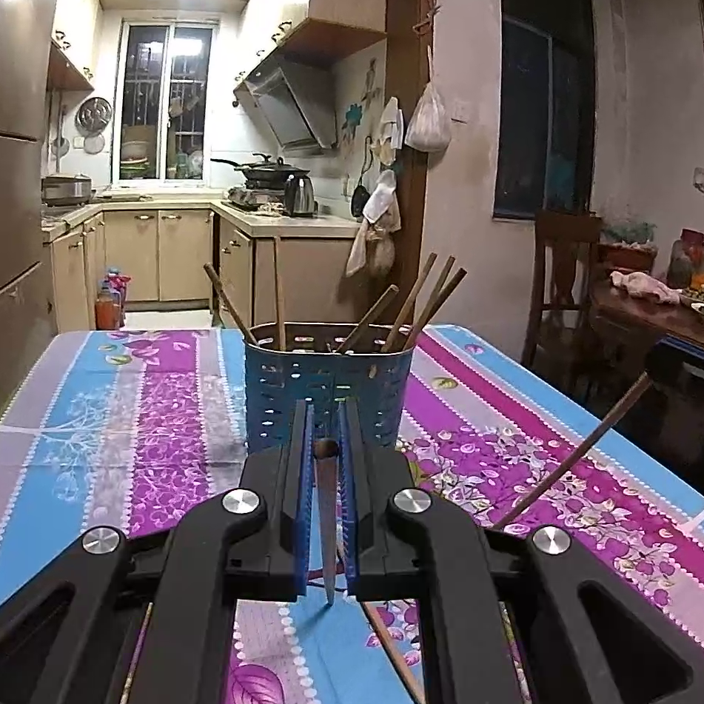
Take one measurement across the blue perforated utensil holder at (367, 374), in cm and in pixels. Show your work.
Actual size ≈ 14.3 cm
Edges: (246, 387), (406, 385)
Size in pixels = √((406 - 246)² + (387 - 385)²) = 160 px
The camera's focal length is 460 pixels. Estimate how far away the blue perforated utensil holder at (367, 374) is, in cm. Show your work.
Distance from the camera = focal length × actual size / size in pixels = 460 × 14.3 / 160 = 41.1 cm
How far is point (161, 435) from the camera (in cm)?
46.9
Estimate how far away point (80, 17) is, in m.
2.108
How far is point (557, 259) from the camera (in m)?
1.959
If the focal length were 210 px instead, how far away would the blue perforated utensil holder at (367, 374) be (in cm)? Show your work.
Distance from the camera = focal length × actual size / size in pixels = 210 × 14.3 / 160 = 18.8 cm
